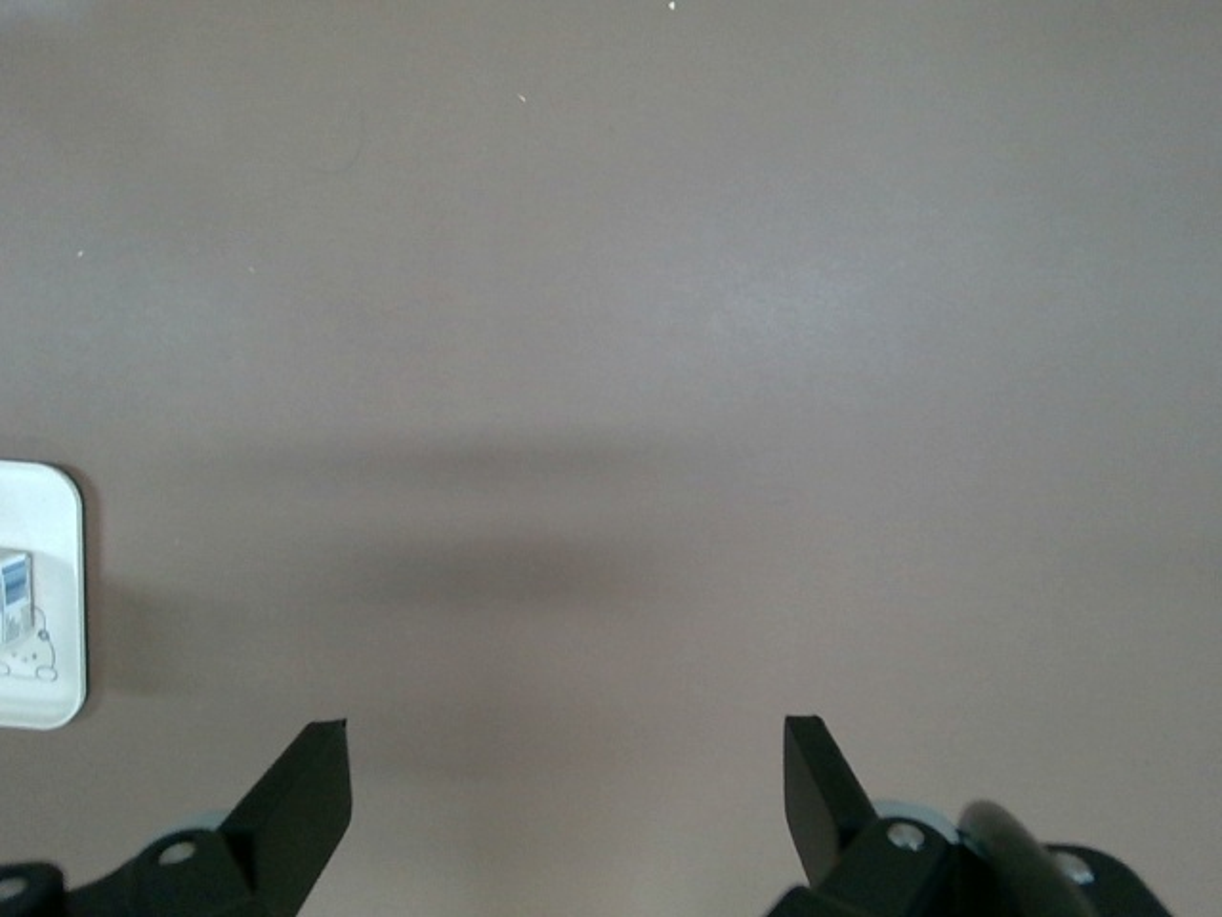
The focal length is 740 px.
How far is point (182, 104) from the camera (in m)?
0.546
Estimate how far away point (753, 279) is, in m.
0.536
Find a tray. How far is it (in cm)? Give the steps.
Position in the image: (54, 574)
Endpoints: (43, 465), (43, 728)
Size in the image = 728 - 465 = 263 px
Real size ~ 22.2 cm
Distance from the camera = focal length * real size / size in the image = 740 * 22.2 / 263 = 62.5 cm
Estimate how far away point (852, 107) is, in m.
0.516
